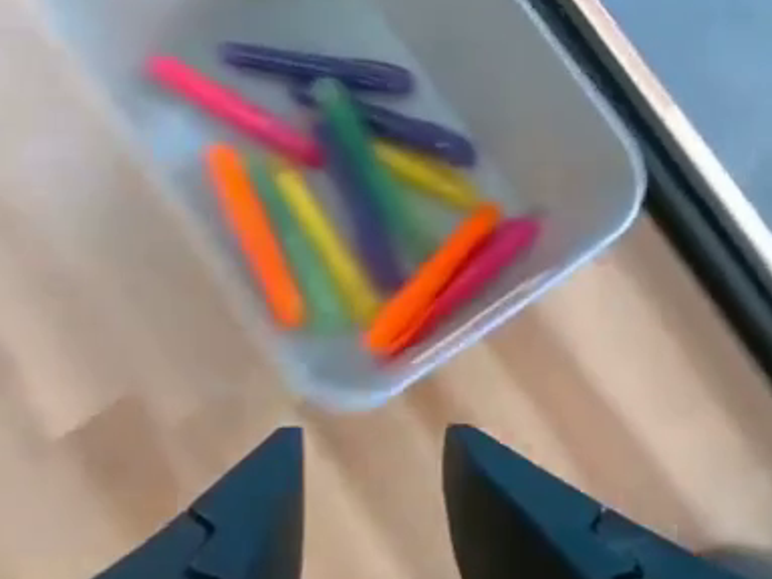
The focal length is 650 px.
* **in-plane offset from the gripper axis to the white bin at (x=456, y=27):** right 1.7 inches, then up 3.2 inches
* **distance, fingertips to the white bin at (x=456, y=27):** 8.2 inches
